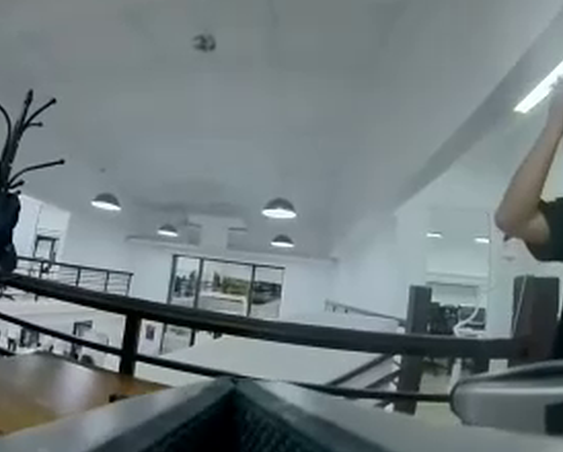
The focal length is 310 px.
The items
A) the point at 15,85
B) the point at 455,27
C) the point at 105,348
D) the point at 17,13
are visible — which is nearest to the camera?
the point at 105,348

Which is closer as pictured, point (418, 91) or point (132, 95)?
point (418, 91)

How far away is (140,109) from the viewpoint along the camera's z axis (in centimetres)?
426.8

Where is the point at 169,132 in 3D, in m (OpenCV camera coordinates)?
(-1.861, -1.609, 4.893)

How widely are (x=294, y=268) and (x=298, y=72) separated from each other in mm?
3769

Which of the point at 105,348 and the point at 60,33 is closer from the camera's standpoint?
the point at 105,348

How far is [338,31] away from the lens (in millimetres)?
2880

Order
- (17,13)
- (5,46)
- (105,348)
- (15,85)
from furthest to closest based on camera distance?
1. (15,85)
2. (5,46)
3. (17,13)
4. (105,348)

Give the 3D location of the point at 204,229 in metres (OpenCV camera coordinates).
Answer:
(-1.545, 0.062, 6.104)

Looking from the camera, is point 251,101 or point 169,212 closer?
point 251,101

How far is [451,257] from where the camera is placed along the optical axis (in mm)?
4068

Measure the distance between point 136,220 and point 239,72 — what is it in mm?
3973

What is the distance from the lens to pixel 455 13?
5.754 feet

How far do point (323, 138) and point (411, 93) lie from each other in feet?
7.486

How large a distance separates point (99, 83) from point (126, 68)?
57.4cm

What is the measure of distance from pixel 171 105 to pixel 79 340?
3870 millimetres

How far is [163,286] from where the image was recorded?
5952mm

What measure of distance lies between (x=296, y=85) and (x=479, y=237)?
3.175 m

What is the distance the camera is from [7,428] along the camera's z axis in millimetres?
457

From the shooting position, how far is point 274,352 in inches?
103.24

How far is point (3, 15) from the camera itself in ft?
7.287

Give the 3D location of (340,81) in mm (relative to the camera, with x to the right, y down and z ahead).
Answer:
(741, -1740, 3593)

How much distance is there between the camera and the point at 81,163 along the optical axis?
5073 mm
